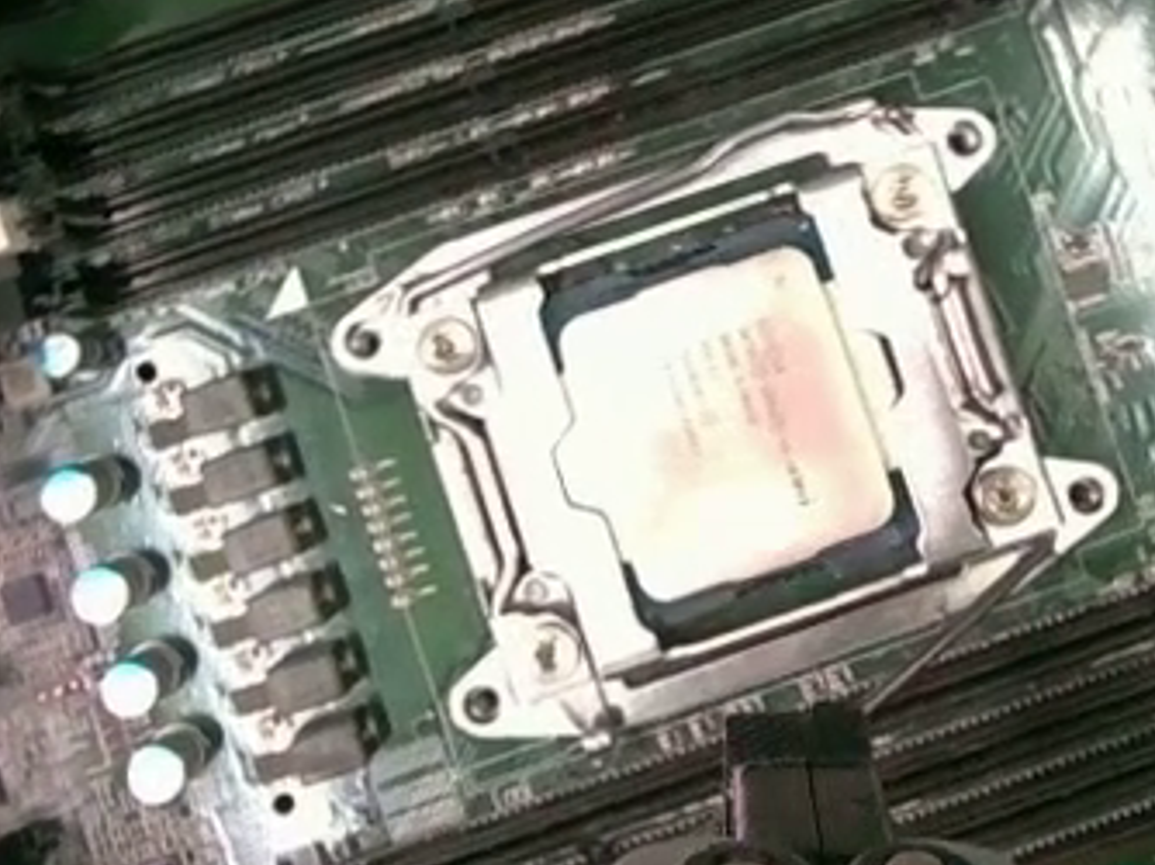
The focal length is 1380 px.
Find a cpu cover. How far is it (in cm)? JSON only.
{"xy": [907, 295], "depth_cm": 19.9}
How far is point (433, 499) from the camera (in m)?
0.201
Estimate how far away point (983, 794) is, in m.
0.198
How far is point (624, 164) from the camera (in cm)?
20.4
